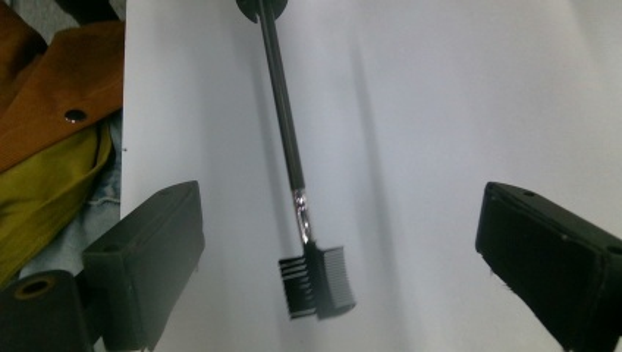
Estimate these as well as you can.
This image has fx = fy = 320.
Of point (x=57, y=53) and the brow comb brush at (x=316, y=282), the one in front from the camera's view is the brow comb brush at (x=316, y=282).
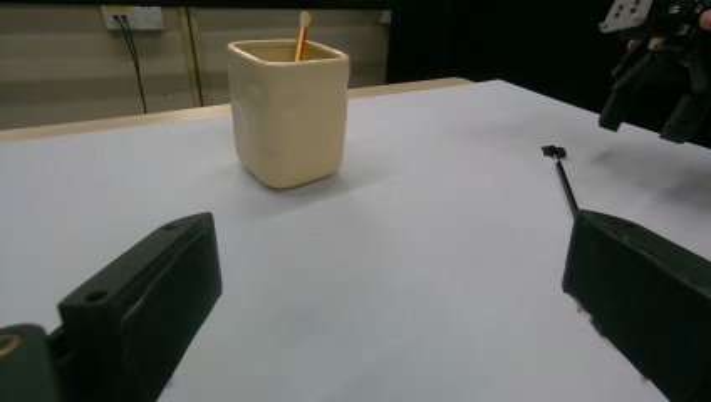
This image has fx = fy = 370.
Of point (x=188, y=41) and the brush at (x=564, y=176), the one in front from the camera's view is the brush at (x=564, y=176).
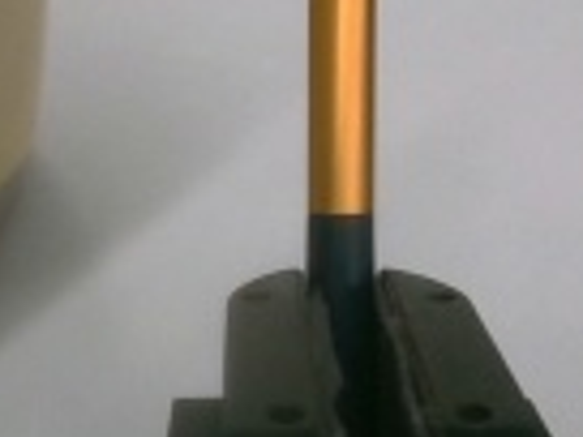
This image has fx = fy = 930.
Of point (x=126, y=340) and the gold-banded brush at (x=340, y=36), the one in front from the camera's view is the gold-banded brush at (x=340, y=36).
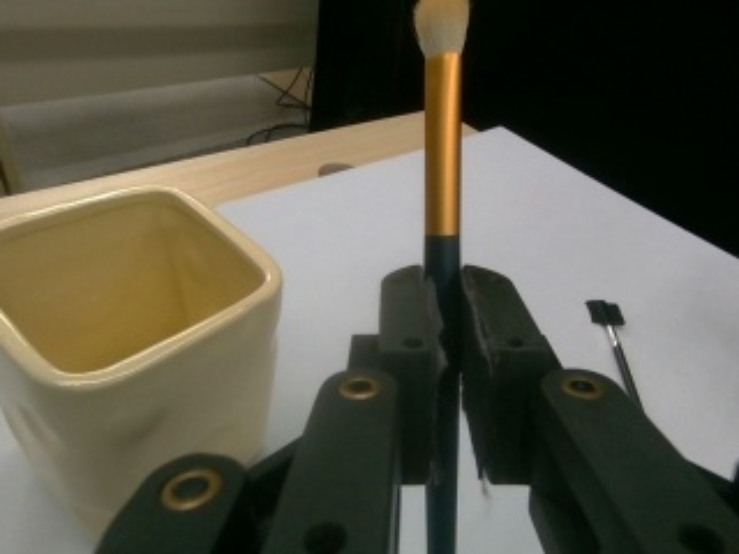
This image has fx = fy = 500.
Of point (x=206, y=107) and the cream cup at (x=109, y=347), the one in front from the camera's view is the cream cup at (x=109, y=347).
